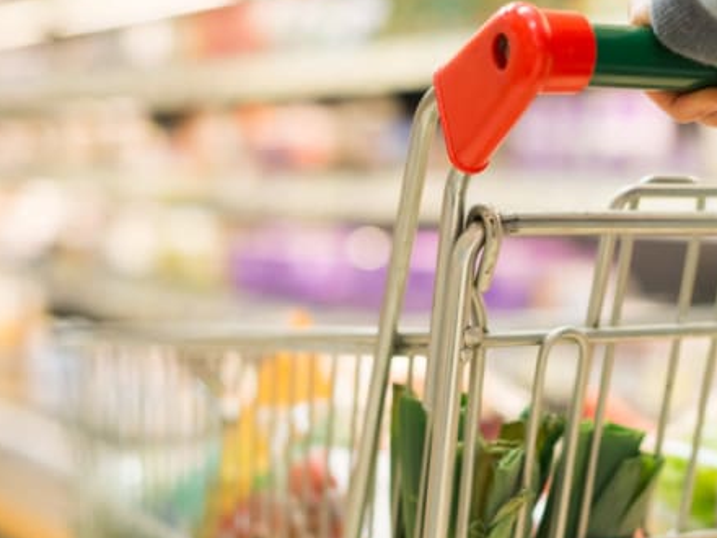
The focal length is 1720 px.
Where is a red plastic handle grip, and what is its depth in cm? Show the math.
Pixel: (509, 77)
Edges: (445, 136), (577, 13)
Apparent size = sqrt((577 - 445)^2 + (136 - 13)^2) = 180 px
Real size ≈ 12.7 cm
Depth = focal length * real size / apparent size = 1720 * 12.7 / 180 = 121.4 cm
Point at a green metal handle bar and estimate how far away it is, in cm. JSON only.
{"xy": [647, 62], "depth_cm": 122.2}
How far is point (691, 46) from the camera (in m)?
1.215
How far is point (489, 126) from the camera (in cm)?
121.9
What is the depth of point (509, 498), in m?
1.290
